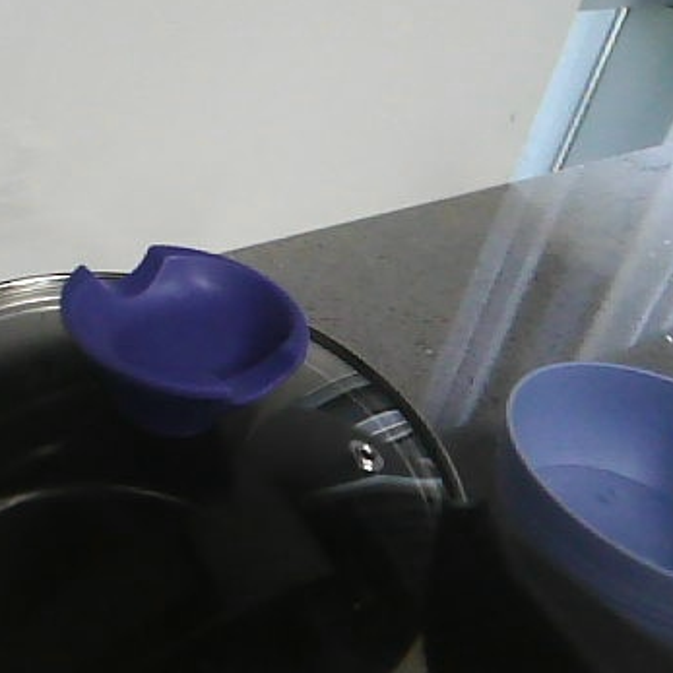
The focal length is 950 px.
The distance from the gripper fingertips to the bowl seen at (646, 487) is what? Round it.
About 44 cm.
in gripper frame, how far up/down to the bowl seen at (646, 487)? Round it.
The up/down offset of the bowl seen at (646, 487) from the tool axis, in the end effector's frame, is 19 cm down.
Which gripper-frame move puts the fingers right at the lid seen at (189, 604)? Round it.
The move is 0 cm to the left, 7 cm down and 8 cm forward.
